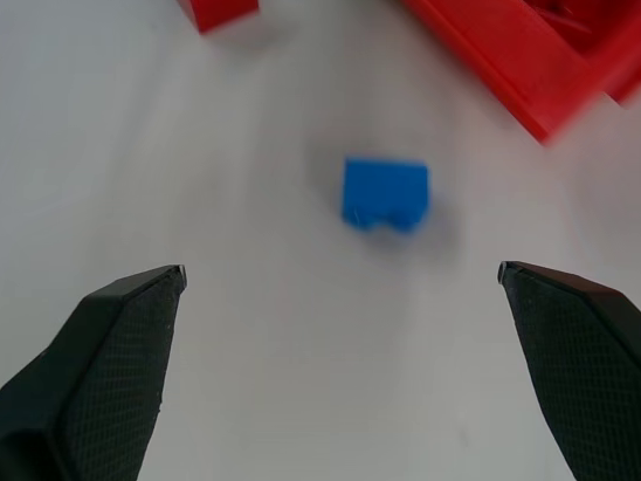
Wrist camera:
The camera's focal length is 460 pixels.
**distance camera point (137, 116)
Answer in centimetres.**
20.5 centimetres

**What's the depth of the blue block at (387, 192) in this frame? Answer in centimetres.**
16.7 centimetres

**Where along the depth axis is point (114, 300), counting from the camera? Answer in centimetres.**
7.4 centimetres

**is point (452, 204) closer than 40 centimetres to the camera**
Yes

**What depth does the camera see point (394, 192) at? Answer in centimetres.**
16.6 centimetres

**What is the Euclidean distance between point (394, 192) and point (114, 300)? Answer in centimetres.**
11.3 centimetres

